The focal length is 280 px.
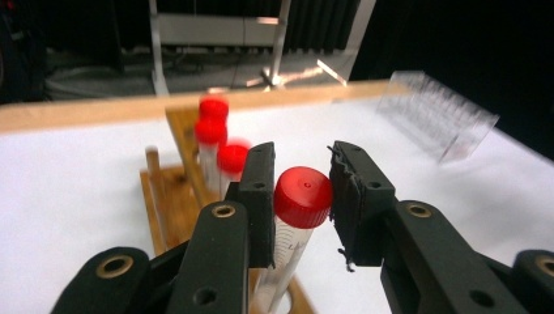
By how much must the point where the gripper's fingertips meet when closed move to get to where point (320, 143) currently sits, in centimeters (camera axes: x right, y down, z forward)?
(5.5, -2.9, 30.6)

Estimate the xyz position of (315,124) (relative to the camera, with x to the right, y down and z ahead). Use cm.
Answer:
(6.1, -5.2, 45.5)

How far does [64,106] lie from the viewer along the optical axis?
16.13 inches

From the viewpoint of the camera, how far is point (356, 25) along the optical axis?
2.645 meters

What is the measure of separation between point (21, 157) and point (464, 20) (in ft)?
4.792

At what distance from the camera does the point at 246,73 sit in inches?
78.84

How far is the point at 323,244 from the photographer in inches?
11.18

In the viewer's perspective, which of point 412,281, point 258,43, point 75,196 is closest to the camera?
point 412,281

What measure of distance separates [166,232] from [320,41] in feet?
8.427

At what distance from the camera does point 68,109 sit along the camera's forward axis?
1.338 feet

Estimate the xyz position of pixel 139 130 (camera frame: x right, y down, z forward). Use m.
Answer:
(-0.179, -0.036, 0.368)

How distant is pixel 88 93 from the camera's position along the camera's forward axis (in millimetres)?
1494

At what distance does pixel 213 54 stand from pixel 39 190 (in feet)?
6.814

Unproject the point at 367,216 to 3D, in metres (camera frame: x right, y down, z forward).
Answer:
(0.024, 0.016, 0.076)

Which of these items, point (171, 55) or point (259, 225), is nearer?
point (259, 225)

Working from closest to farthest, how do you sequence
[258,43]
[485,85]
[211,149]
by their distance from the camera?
[211,149] → [485,85] → [258,43]

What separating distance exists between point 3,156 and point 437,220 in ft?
1.310

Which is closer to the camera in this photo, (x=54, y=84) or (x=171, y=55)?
(x=54, y=84)

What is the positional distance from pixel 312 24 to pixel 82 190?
2411 mm

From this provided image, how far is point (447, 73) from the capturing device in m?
1.255

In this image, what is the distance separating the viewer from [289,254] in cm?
10.1

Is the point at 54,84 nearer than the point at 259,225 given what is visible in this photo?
No

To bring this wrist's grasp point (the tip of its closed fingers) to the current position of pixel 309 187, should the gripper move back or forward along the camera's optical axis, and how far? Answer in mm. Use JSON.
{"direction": "back", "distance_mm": 23}

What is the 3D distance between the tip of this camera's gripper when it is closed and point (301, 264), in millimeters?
175

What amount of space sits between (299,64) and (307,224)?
7.679 ft

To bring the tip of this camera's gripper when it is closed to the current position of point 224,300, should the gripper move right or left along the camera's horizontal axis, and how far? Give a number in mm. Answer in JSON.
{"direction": "left", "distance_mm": 19}

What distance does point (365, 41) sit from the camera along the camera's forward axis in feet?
5.005
